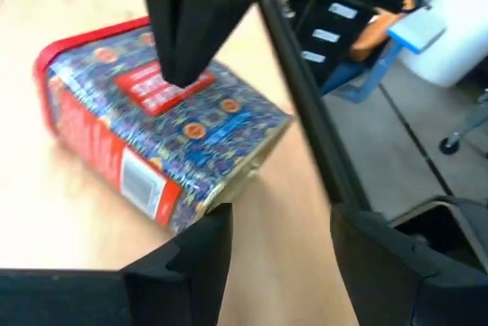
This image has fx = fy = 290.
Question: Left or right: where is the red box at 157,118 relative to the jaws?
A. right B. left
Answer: B. left

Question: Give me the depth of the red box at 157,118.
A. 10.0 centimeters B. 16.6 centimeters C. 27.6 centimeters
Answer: A. 10.0 centimeters

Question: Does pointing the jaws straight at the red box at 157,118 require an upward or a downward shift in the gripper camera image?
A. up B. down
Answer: A. up

